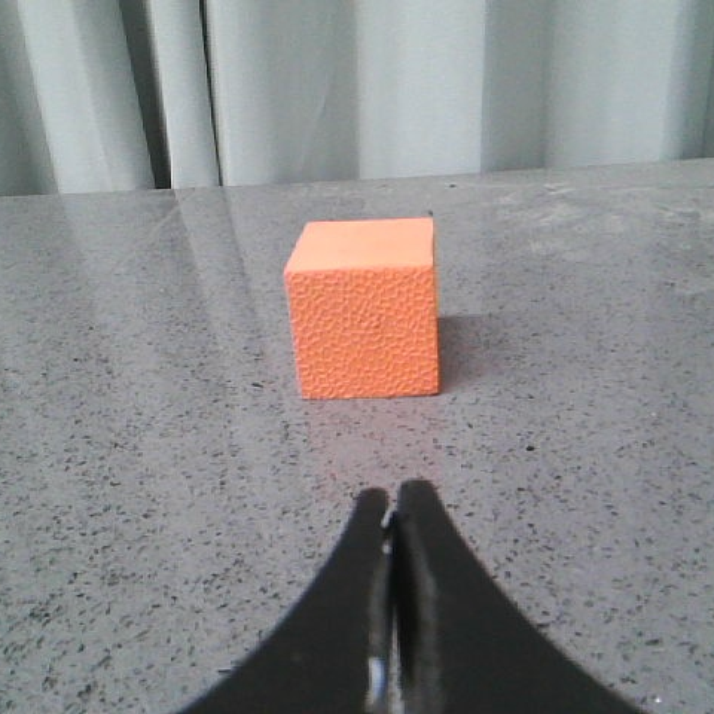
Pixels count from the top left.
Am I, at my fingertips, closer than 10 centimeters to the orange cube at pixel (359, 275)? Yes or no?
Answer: no
